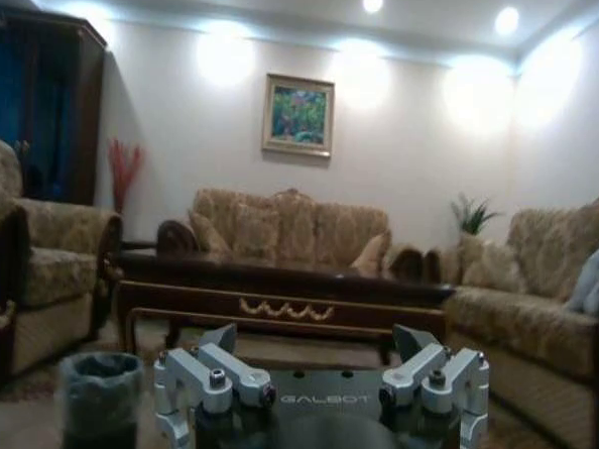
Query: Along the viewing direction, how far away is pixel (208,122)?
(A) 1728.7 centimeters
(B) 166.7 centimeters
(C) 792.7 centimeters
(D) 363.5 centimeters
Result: (D)
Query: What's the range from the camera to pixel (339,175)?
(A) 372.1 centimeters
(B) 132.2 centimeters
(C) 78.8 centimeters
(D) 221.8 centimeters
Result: (A)
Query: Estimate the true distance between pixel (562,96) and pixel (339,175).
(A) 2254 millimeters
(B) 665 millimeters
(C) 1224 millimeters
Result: (A)
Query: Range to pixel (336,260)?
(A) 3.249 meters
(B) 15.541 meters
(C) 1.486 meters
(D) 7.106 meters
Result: (A)
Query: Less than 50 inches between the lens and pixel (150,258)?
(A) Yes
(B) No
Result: (B)
